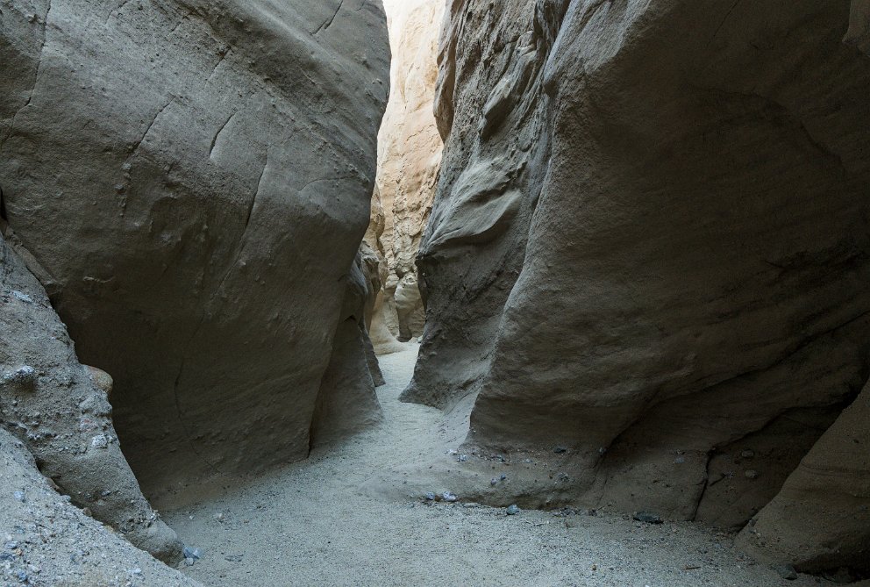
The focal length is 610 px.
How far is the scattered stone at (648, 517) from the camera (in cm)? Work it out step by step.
Edge pixels: (633, 515), (663, 521)
True size ≈ 15.3 cm
Size in the image = √((663 − 633)² + (521 − 515)²) = 31 px
Depth = focal length × true size / size in the image = 610 × 15.3 / 31 = 301.1 cm
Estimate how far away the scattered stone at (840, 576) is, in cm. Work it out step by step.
Edge pixels: (825, 578), (858, 578)
True size ≈ 12.9 cm
Size in the image = 858 − 825 = 33 px
Depth = focal length × true size / size in the image = 610 × 12.9 / 33 = 238.5 cm
